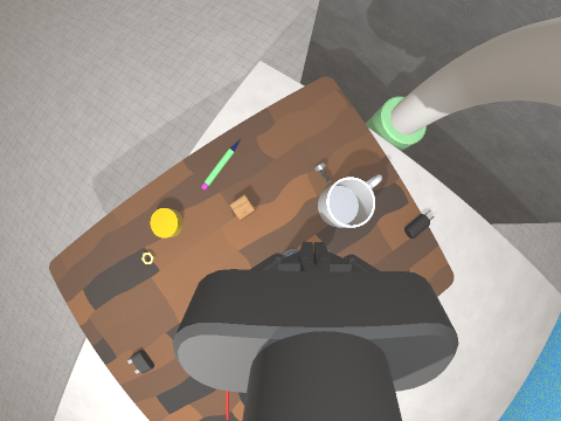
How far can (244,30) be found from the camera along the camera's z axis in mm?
1169

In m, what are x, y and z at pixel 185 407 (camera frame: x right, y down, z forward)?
(-0.179, 0.363, 0.463)

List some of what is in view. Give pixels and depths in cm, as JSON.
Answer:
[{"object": "pen", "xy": [219, 166], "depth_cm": 47.6}, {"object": "block", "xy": [242, 207], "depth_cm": 45.6}, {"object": "mug", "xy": [348, 201], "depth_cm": 48.8}, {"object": "charger", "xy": [417, 226], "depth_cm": 46.9}, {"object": "plug", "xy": [142, 361], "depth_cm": 44.3}, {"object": "bolt", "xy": [323, 172], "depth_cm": 48.0}]

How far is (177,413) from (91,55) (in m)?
1.495

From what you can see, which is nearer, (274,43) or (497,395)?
(497,395)

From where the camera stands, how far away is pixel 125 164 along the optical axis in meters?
1.123

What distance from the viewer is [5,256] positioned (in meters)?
1.074

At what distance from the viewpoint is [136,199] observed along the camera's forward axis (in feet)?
1.571

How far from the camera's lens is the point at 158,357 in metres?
0.466

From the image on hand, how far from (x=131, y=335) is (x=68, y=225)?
925 mm

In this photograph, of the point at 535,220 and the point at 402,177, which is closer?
the point at 402,177

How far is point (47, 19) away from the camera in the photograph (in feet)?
3.739

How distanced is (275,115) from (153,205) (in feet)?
0.832

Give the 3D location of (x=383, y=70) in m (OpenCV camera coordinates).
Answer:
(0.261, -0.356, 0.687)

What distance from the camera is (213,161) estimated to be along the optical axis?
487 millimetres

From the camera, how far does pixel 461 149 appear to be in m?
0.763

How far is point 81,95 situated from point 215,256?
1.206m
